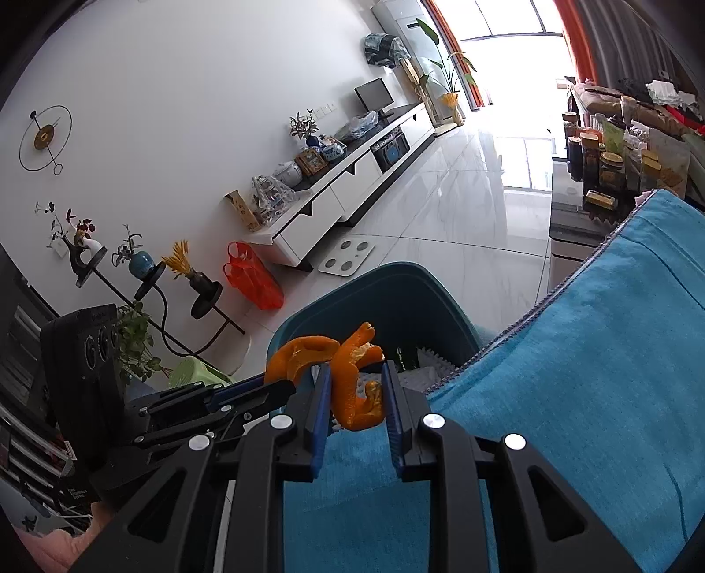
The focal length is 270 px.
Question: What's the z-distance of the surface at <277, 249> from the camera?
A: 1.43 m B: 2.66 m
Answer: A: 1.43 m

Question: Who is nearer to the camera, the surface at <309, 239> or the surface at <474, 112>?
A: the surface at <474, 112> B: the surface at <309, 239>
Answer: B: the surface at <309, 239>

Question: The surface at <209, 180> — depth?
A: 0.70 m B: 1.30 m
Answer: B: 1.30 m

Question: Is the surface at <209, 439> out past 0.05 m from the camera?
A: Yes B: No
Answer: A: Yes

